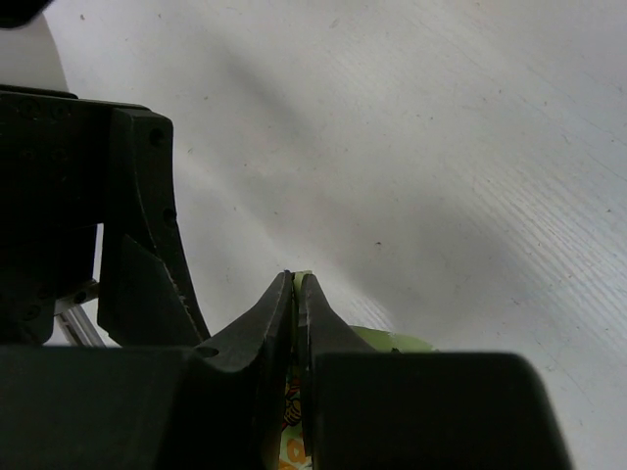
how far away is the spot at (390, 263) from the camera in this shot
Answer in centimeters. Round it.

Maybe 25 centimetres.

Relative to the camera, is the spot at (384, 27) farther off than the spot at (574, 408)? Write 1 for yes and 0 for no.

1

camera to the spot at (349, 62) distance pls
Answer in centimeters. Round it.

Roughly 26 centimetres.

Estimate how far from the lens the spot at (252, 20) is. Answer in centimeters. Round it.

Depth: 29 centimetres.

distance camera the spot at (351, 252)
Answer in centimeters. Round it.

Estimated at 26 centimetres.

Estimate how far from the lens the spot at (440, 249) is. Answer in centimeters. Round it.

It's about 24 centimetres away.

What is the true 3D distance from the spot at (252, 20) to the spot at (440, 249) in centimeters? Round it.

22 centimetres or so.

